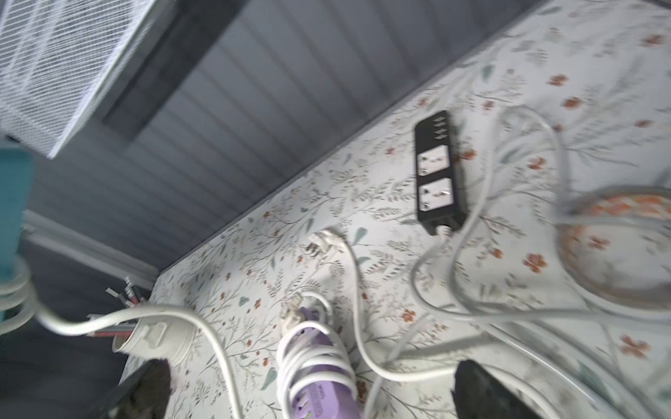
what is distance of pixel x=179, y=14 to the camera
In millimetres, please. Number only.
431
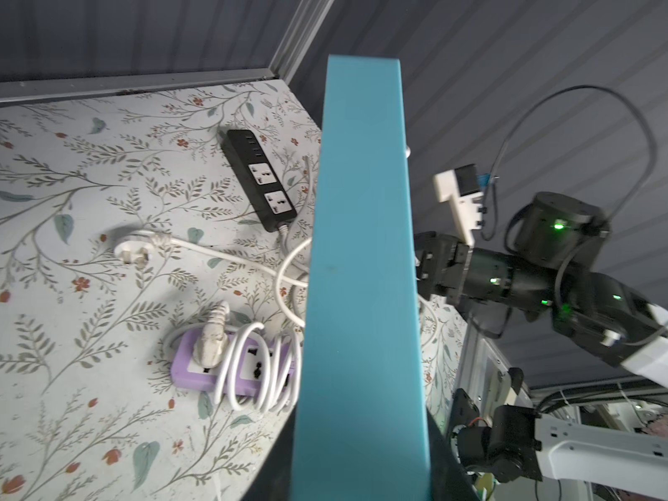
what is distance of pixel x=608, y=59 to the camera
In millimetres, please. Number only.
385
